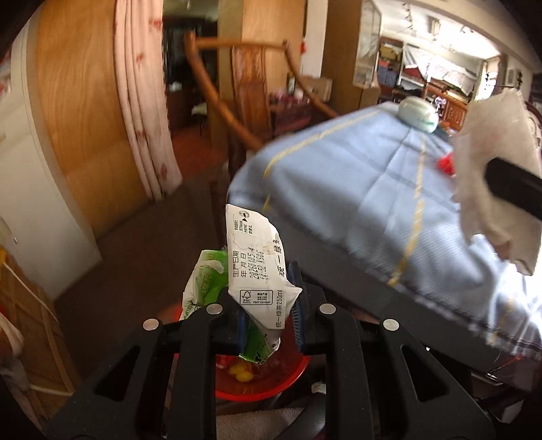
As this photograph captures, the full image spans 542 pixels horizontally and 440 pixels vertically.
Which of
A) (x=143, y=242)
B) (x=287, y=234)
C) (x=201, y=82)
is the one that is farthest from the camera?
(x=143, y=242)

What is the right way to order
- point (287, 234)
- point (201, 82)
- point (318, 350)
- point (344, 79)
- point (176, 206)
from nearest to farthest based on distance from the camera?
1. point (318, 350)
2. point (287, 234)
3. point (201, 82)
4. point (176, 206)
5. point (344, 79)

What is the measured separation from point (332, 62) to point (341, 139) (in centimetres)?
243.5

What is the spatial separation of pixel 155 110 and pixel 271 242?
4.934ft

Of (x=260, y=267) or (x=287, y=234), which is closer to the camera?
(x=260, y=267)

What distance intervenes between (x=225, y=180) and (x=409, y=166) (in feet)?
1.995

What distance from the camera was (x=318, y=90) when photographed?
6.611 feet

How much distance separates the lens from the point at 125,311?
2.445 ft

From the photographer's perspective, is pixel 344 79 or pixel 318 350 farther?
pixel 344 79

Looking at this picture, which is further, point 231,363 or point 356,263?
point 231,363

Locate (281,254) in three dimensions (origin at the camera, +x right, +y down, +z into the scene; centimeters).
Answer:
(0.5, 1.9, 10.3)

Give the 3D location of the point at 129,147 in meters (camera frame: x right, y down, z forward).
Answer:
(-0.974, -0.473, 1.135)

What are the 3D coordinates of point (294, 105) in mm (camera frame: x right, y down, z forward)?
(216, -1063, 1783)

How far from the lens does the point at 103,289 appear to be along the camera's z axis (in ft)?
2.612

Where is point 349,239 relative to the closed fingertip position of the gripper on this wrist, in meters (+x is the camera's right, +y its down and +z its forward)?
(0.069, -0.014, 0.043)

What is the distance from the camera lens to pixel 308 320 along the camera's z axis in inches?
2.95

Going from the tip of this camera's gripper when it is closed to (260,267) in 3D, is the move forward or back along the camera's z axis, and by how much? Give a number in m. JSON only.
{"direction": "back", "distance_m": 0.039}

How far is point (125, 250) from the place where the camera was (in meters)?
1.020

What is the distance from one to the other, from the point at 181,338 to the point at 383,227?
6.73 inches

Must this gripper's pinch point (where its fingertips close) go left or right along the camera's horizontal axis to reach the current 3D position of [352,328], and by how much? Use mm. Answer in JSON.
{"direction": "right", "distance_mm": 30}

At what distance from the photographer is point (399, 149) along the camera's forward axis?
0.321 meters

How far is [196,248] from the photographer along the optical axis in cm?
108.1

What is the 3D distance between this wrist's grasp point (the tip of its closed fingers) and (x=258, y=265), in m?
0.041

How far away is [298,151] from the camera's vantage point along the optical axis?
0.240 m

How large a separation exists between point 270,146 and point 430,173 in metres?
0.269

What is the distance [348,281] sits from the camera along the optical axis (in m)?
0.194

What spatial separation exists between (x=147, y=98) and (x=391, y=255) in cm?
151.6
